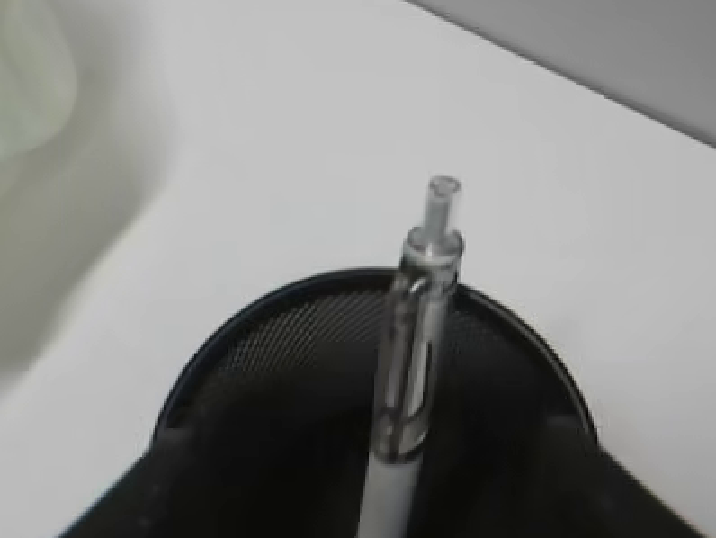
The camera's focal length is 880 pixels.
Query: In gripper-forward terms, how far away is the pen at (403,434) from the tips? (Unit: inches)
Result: Roughly 1.3 in.
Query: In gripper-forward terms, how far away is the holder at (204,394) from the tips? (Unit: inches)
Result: Roughly 2.2 in.
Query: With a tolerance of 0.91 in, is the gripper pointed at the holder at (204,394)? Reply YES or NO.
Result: NO
